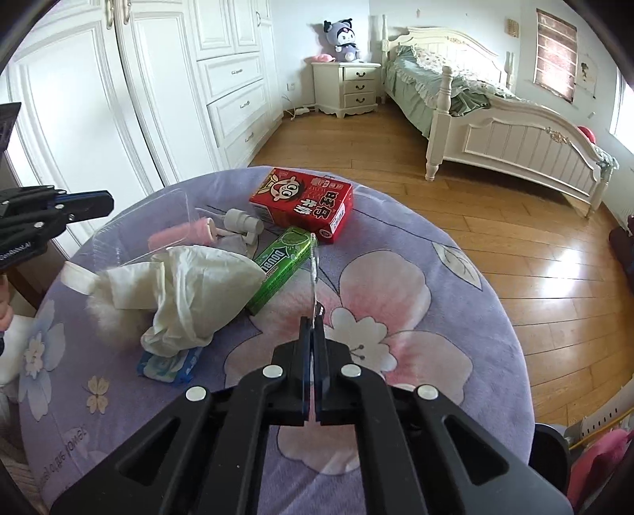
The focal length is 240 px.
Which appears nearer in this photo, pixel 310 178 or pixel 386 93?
pixel 310 178

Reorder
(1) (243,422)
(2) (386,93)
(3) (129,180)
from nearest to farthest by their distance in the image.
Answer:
(1) (243,422), (3) (129,180), (2) (386,93)

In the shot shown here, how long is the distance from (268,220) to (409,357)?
0.578ft

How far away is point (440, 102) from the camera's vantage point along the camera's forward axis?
2.987 ft

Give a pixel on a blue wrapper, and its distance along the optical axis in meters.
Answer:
(169, 365), 0.129 meters

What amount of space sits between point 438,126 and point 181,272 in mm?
1371

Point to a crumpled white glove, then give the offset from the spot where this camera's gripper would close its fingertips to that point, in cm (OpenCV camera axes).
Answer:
[186, 289], offset (-7.7, -2.1, 0.6)

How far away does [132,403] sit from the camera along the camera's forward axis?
0.13 metres

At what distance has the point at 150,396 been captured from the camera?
0.443 feet

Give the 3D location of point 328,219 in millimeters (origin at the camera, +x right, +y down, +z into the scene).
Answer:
(14, -37, 196)

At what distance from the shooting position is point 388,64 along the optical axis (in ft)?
6.78

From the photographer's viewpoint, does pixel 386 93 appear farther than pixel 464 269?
Yes

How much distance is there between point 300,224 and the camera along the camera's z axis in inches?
8.34

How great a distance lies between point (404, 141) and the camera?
65.91 inches

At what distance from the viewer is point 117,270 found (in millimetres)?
132

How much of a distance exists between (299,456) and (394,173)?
1.49 meters

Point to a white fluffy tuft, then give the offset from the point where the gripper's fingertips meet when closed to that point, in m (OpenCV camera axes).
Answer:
(107, 317), offset (-0.150, 0.003, -0.001)

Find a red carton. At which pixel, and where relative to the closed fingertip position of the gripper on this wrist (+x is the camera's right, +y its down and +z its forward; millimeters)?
(303, 204), offset (-8, -89, 79)

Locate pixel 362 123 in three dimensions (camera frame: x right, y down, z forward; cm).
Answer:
(48.0, -131.5, 197.3)

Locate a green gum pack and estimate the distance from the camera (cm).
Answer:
(283, 262), 18.7 cm

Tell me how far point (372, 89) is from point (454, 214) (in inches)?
73.81

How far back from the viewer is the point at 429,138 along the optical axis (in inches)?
44.06
